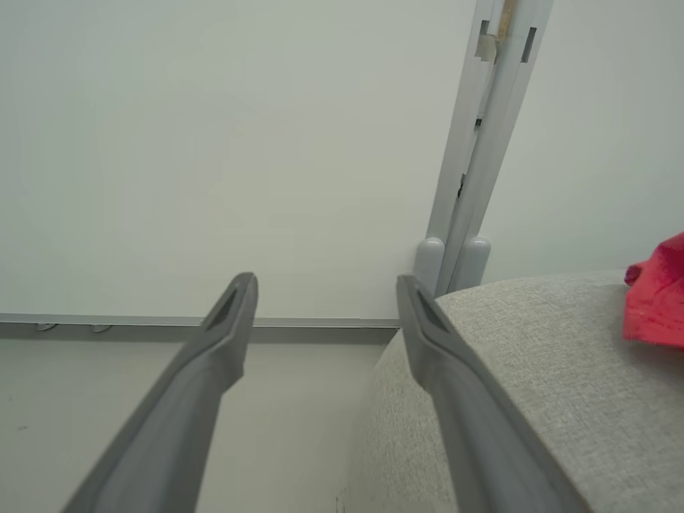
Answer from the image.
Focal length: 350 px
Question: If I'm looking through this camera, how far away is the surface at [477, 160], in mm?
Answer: approximately 448 millimeters

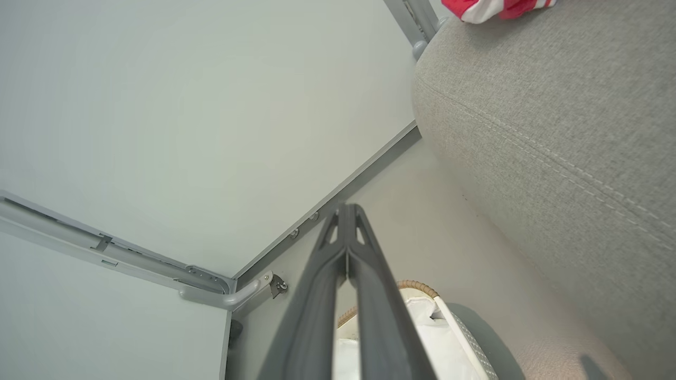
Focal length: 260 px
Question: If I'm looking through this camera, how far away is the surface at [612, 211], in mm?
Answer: approximately 137 millimeters

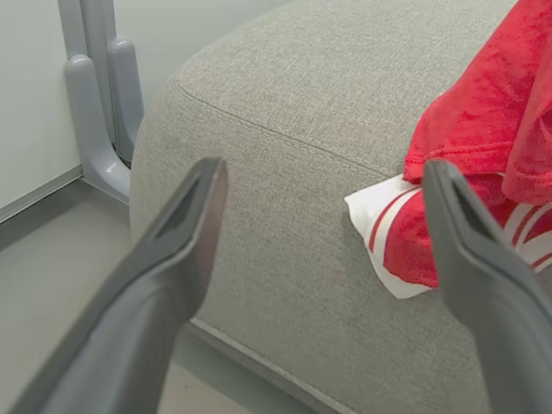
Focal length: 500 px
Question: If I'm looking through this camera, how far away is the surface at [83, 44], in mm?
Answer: approximately 589 millimeters

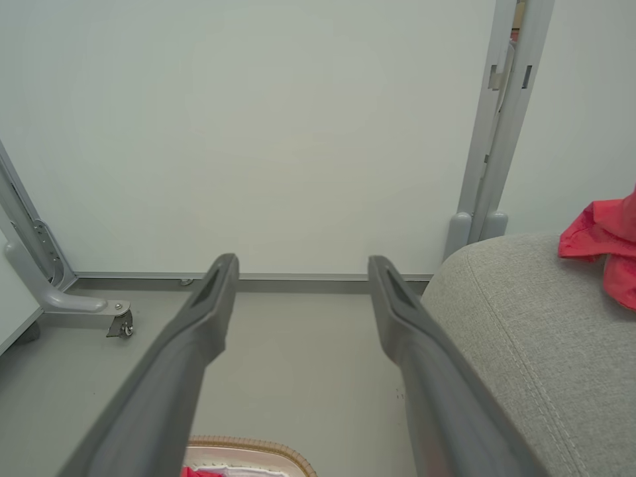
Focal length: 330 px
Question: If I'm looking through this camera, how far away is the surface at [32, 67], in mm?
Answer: approximately 516 millimeters

